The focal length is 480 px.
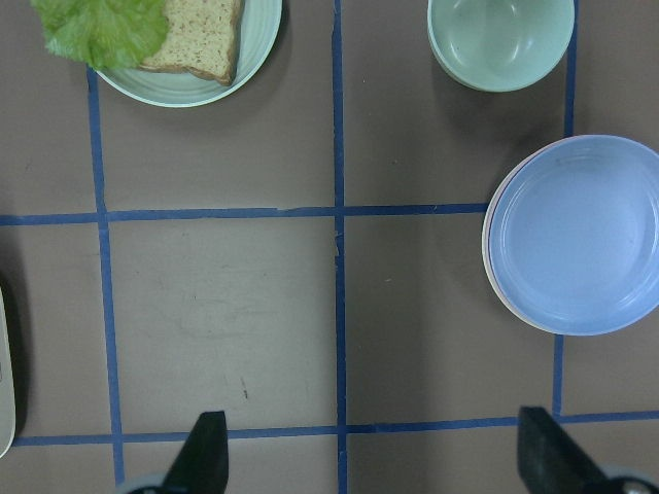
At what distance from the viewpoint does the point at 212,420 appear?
0.461ft

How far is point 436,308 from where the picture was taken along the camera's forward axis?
51.6 cm

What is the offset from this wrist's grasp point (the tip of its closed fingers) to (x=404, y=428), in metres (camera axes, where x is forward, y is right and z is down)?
(0.369, 0.067, 0.142)

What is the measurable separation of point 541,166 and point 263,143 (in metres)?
0.28

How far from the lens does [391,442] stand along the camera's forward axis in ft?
1.74

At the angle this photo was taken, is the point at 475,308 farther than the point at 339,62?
Yes

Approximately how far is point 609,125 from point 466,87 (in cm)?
15.8

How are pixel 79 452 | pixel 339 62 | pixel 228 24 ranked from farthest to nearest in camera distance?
pixel 79 452 → pixel 339 62 → pixel 228 24

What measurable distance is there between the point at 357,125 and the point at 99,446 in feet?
1.44

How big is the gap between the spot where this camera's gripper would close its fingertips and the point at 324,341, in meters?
0.36

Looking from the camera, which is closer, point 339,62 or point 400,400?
point 339,62

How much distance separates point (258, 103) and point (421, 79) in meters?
0.17

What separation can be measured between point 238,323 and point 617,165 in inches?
16.64

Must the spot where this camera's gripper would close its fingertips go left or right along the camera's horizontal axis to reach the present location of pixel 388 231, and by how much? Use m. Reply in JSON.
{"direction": "right", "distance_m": 0.047}

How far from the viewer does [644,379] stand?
538 mm

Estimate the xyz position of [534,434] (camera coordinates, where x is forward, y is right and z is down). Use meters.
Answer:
(0.133, 0.057, 0.052)

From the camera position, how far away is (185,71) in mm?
459

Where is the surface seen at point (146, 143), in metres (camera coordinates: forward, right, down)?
(0.481, -0.187, -0.106)

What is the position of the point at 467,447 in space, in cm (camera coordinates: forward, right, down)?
(53.6, 15.2, 22.3)

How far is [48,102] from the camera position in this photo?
47.2 cm

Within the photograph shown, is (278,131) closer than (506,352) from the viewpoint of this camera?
Yes

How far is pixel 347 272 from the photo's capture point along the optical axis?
0.51m

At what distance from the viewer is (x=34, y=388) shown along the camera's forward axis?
1.651 ft

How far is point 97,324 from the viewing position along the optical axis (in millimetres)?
499

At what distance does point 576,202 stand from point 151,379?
1.593 ft

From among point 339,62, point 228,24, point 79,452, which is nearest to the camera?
point 228,24

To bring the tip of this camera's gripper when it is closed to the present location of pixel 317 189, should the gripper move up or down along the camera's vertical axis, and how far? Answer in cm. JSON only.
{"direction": "up", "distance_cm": 11.9}
